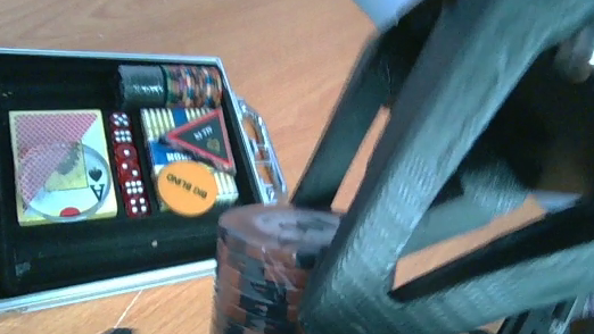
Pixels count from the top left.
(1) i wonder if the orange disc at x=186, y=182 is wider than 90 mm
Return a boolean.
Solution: false
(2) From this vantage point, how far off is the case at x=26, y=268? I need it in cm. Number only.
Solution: 29.6
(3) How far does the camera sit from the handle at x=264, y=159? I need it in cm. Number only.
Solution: 43.8
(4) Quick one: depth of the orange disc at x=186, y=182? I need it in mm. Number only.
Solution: 359
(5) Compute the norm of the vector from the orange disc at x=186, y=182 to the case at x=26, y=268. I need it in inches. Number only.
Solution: 5.0
